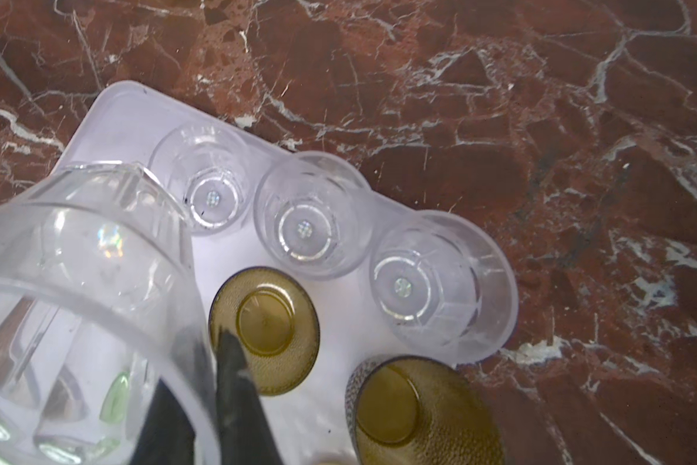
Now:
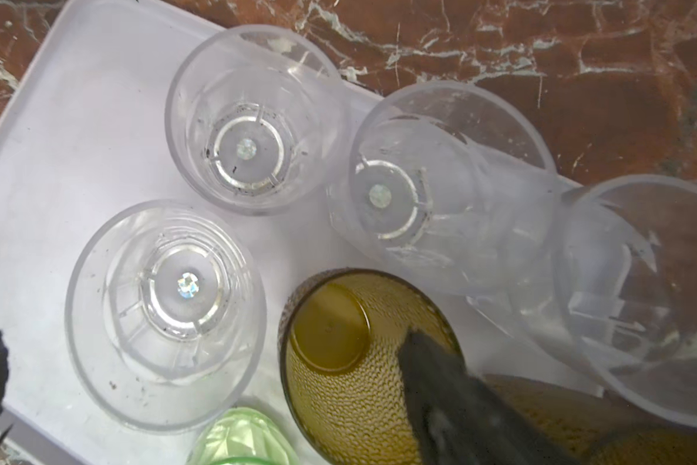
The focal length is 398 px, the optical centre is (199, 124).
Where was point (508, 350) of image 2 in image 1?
[393, 345]
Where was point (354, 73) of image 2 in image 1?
[293, 143]
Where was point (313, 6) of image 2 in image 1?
[267, 96]
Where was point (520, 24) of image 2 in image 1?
[413, 109]
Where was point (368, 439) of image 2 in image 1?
[257, 372]
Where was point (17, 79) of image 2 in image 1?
[64, 145]
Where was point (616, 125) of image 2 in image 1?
[481, 183]
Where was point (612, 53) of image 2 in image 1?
[480, 131]
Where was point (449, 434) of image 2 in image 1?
on the gripper
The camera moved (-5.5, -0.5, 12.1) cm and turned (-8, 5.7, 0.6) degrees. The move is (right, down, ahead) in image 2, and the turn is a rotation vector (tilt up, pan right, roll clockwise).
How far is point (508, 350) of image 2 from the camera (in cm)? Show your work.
Same point in image 1: (393, 345)
Lens distortion: small, but non-square pixels can throw off triangulation
Estimated depth ≈ 22.8 cm
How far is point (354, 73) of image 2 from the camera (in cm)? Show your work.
Same point in image 1: (293, 143)
Lens distortion: small
With the camera's turn undone = (293, 143) rotated by (8, -5.7, -0.6) degrees = (252, 87)
Shift in x = 252 - 354 = -102 px
Pixels from centre = 252 - 199 = 53 px
Depth = (focal length · move right - pixels from centre · move ahead) / shift = (398 · (-5.5) - 53 · 12.1) / (-102) = (-2189 - 641.3) / (-102) = -2830.3 / (-102) = 27.7 cm
